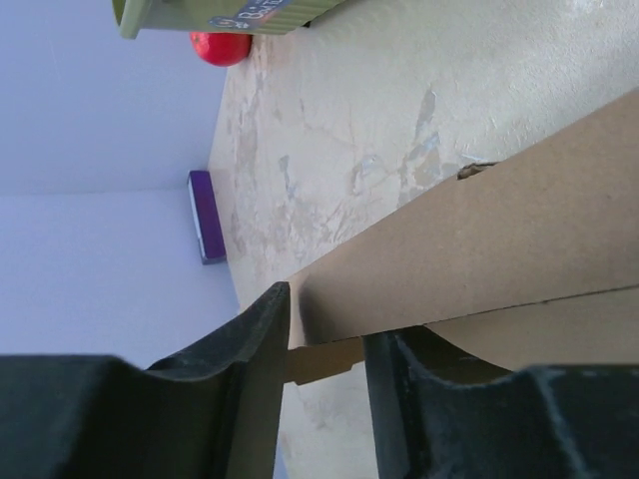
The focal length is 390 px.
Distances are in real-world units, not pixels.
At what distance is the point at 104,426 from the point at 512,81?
234 mm

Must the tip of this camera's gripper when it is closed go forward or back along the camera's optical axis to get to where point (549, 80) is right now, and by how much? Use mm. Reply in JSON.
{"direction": "forward", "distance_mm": 41}

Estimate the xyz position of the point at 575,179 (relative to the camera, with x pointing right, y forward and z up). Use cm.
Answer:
(3.6, 5.6, 1.0)

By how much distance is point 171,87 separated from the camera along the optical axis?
2.035ft

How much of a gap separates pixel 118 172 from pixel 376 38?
2.056ft

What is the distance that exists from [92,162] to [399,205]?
63.5 centimetres

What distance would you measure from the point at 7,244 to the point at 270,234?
0.492 m

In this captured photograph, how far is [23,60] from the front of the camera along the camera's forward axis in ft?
1.666

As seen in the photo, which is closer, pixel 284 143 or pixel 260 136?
pixel 284 143

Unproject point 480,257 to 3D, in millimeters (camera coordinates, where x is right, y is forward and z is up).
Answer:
(28, 70, -2)

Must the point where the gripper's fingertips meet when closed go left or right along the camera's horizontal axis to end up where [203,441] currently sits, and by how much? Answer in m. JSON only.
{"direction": "left", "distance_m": 0.017}

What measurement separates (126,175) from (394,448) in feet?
2.662

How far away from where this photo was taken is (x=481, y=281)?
0.231 ft

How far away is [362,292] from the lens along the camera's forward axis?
10.8 cm

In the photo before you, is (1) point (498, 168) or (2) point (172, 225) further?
(2) point (172, 225)

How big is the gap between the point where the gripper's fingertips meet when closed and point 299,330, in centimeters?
1.7

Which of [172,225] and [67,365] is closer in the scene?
[67,365]

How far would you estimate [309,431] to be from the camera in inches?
20.63

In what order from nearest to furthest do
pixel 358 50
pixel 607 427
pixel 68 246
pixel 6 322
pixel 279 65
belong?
pixel 607 427, pixel 358 50, pixel 279 65, pixel 6 322, pixel 68 246

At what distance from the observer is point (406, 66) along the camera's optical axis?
0.901ft

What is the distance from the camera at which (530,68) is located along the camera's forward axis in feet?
0.651

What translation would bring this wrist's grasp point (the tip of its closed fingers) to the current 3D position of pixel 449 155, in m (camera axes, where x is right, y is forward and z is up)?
(0.080, 0.103, 0.076)

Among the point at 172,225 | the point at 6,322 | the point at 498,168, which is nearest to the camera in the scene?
the point at 498,168

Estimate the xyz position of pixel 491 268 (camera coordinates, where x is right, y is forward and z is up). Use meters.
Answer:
(0.029, 0.068, -0.004)

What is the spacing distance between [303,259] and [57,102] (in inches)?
17.72

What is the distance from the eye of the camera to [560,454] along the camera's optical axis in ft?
0.098

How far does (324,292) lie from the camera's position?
13.0 cm
